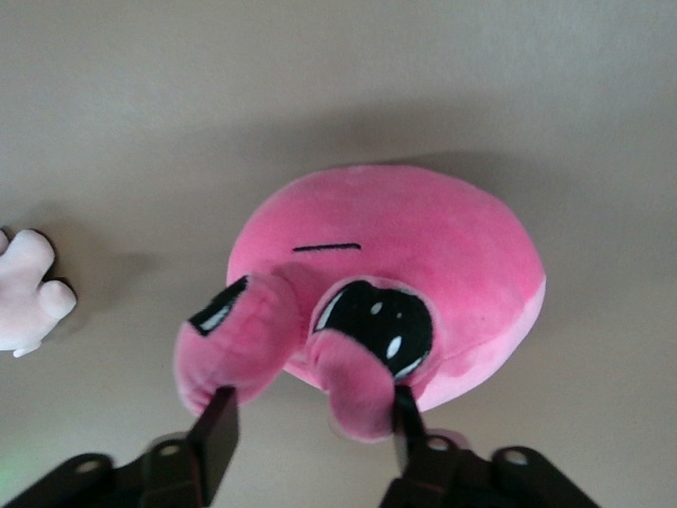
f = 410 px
What depth would a depth sensor at the camera report for the surface at (120, 451)?
Answer: Roughly 52.5 cm from the viewpoint.
How far does the surface at (602, 294) lie from the point of view of this shot?
Answer: Maybe 28.9 cm.
What's the depth to the surface at (104, 374)?
Answer: 47.3 cm, roughly.
Looking at this photo, what's the depth of the surface at (132, 337)?
Answer: About 43.5 cm from the camera.
